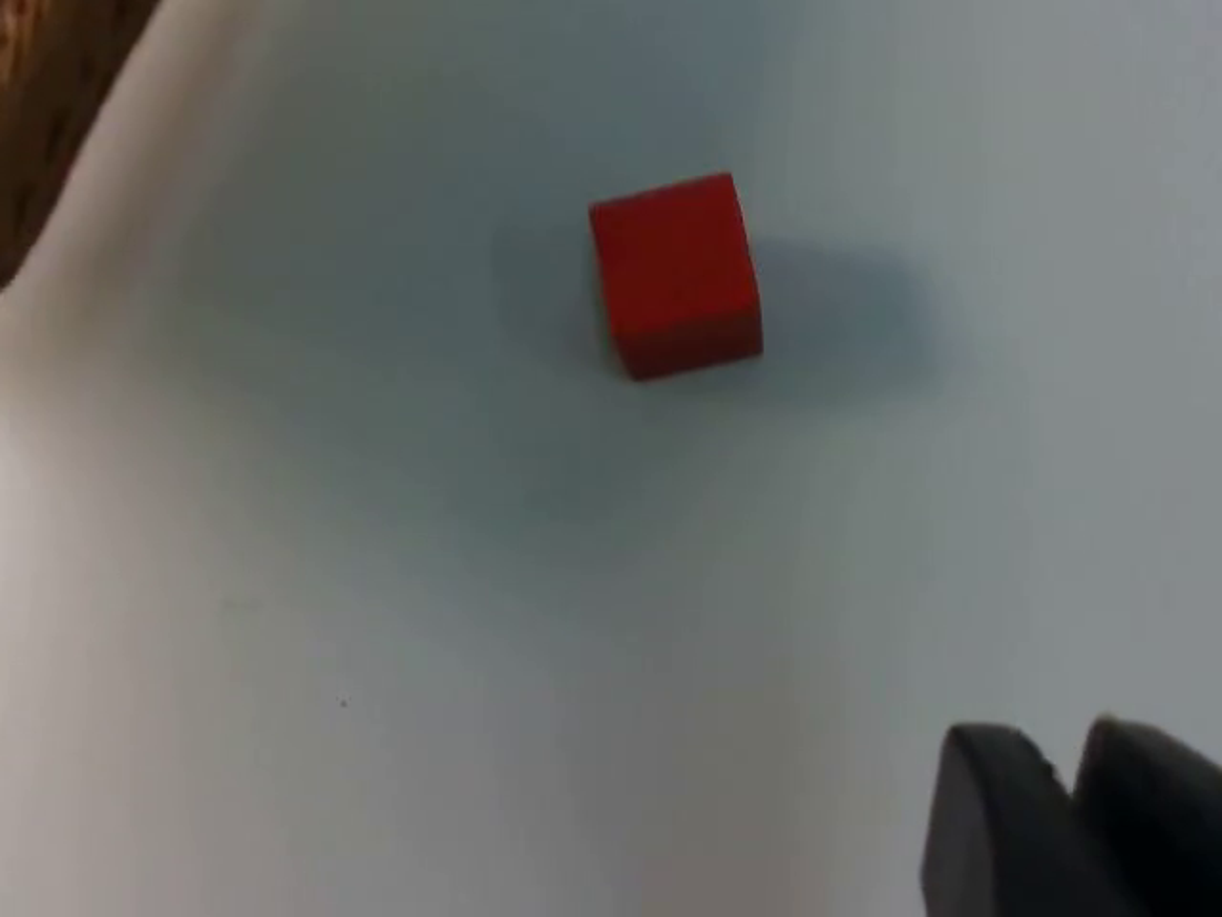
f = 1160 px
the cube distance from lens:
37.6 cm
the cube aperture needed:
4.9 cm
